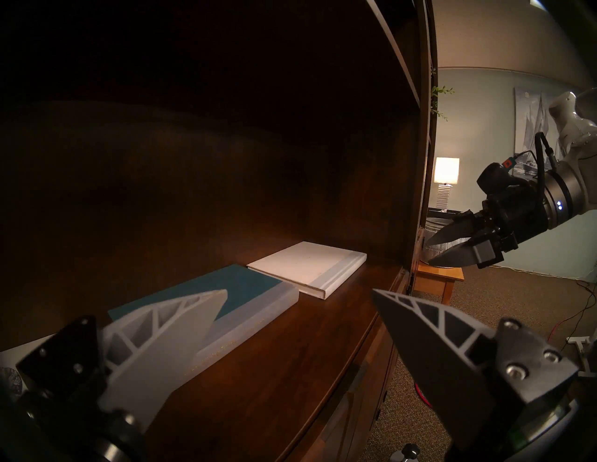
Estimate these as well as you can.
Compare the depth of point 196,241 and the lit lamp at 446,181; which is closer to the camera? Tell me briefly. Weighing point 196,241 against the lit lamp at 446,181 for camera distance, the nearer is point 196,241.
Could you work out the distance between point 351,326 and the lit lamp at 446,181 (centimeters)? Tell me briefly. Straight-line distance, point 351,326 to the lit lamp at 446,181: 273.5 centimetres.
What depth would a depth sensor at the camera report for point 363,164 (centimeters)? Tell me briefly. The distance between the lens and point 363,164 is 59.4 centimetres.
